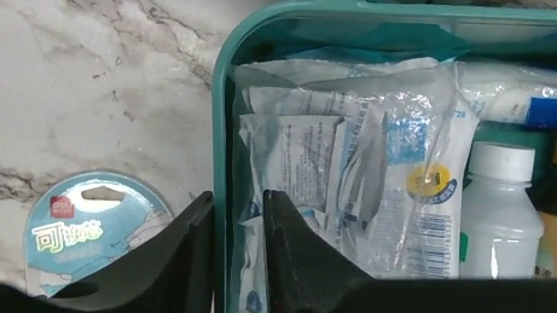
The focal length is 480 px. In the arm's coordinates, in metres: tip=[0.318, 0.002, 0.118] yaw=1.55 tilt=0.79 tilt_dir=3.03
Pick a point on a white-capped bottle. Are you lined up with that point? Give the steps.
White-capped bottle: pixel (503, 229)
Spot straight below the gripper: (236, 183)
Gap right in the image: about 0.129 m
Gap up in the image: about -0.029 m
Image right, in the arm's axes = (cos(yaw), sin(yaw)) = (cos(1.55), sin(1.55)) = (0.021, 1.000)
Image up, in the arm's axes = (-sin(yaw), cos(yaw)) = (-1.000, 0.021)
Move = gap right * image right + gap up * image up = 0.129 * (0.021, 1.000) + (-0.029) * (-1.000, 0.021) = (0.032, 0.128) m
New position = tip + move = (0.318, 0.002) + (0.032, 0.128) = (0.350, 0.130) m
Distance to move = sqrt(0.032^2 + 0.128^2) = 0.132 m
Lined up (within 0.02 m)? 0.132 >= 0.02, so no
